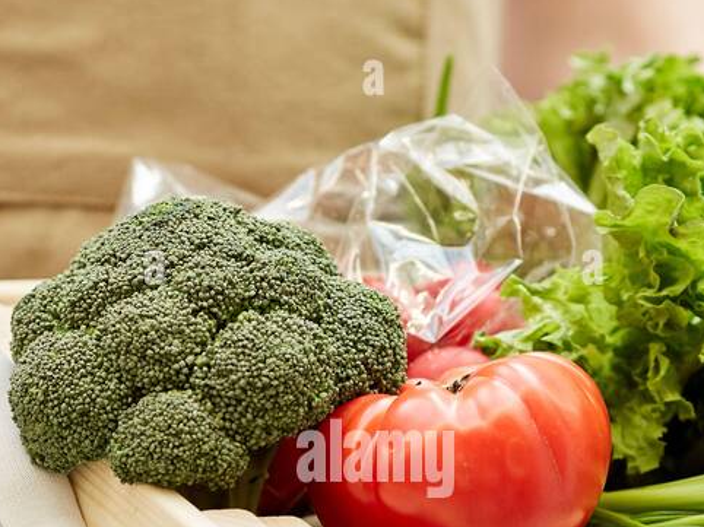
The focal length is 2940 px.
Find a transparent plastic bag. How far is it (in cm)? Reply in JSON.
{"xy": [425, 213], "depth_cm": 113.8}
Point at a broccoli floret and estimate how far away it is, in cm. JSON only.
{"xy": [192, 346], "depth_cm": 95.6}
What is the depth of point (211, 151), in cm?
122.7
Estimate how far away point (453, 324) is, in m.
1.085
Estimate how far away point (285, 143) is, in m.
1.236
